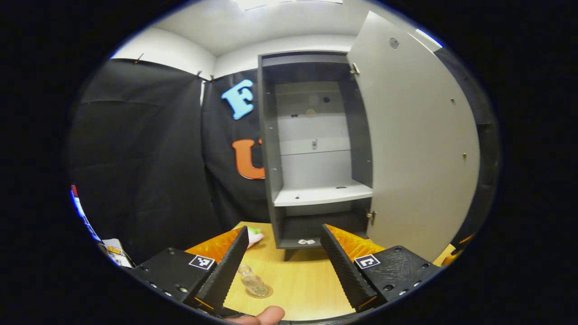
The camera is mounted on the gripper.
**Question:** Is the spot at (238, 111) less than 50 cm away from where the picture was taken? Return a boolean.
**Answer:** False

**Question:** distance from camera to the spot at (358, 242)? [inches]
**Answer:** 3.7 in from the camera.

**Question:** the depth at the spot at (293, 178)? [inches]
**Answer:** Estimated at 26.5 in.

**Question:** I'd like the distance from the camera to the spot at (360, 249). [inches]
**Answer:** Somewhere near 3.3 in.

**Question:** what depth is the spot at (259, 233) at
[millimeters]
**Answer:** Its depth is about 608 mm.

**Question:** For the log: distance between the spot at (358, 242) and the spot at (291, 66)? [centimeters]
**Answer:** About 61.4 cm.

